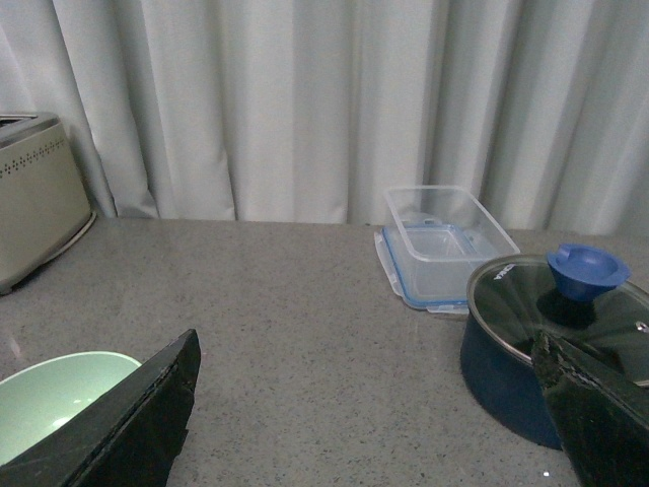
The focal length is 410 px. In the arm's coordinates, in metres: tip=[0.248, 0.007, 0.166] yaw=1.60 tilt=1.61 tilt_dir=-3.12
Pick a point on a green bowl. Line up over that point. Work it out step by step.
Green bowl: at (51, 401)
Going straight down, the gripper lands: below the picture
Error right in the picture ≈ -0.244 m
Error up in the picture ≈ 0.159 m
Picture right, in the arm's axes = (cos(yaw), sin(yaw)) = (cos(1.60), sin(1.60)) = (-0.029, 1.000)
Picture up, in the arm's axes = (-sin(yaw), cos(yaw)) = (-1.000, -0.029)
Move = error right · picture right + error up · picture up = -0.244 · (-0.029, 1.000) + 0.159 · (-1.000, -0.029) = (-0.152, -0.249) m
New position = tip + move = (0.248, 0.007) + (-0.152, -0.249) = (0.096, -0.242) m
Length of the move = √((-0.152)² + (-0.249)²) = 0.292 m
Lined up to begin with (within 0.02 m)? 0.292 ≥ 0.02, so no
